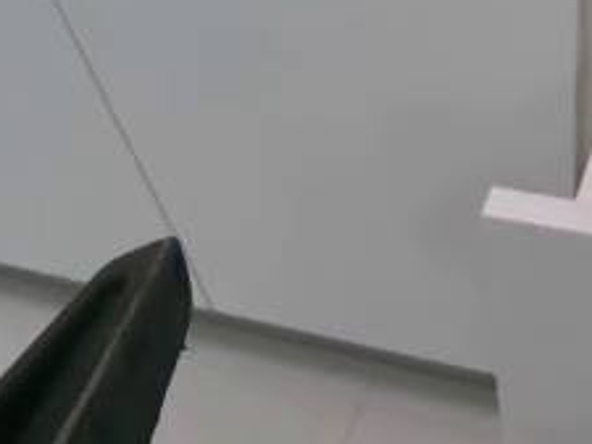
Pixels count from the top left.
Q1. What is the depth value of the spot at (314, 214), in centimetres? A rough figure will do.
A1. 70 cm

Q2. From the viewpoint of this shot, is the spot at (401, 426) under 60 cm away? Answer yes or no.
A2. No

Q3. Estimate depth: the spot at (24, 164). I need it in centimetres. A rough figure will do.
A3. 82 cm

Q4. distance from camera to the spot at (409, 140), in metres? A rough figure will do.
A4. 0.60 m

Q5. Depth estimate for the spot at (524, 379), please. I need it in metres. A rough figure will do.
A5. 0.41 m

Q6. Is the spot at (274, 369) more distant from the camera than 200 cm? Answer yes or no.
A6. No

